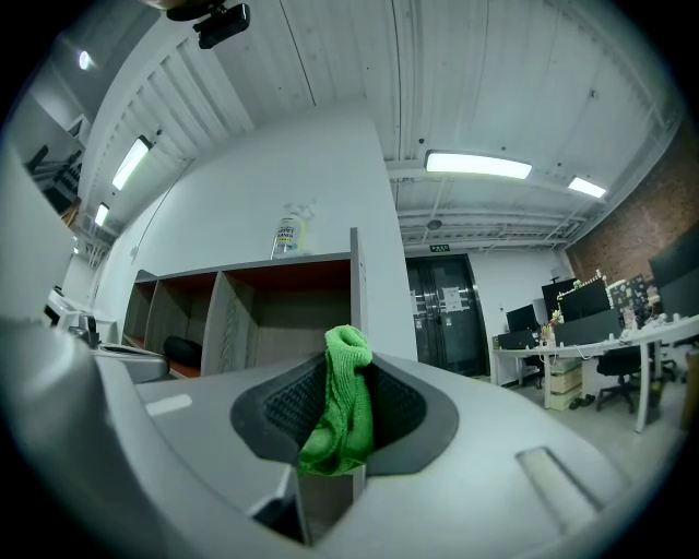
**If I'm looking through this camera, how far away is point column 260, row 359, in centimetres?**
Around 32.2cm.

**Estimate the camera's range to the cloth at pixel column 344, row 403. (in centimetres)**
Around 8.3cm.

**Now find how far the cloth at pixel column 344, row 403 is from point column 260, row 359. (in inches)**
Around 13.0in.

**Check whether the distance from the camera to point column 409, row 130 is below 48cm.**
No.

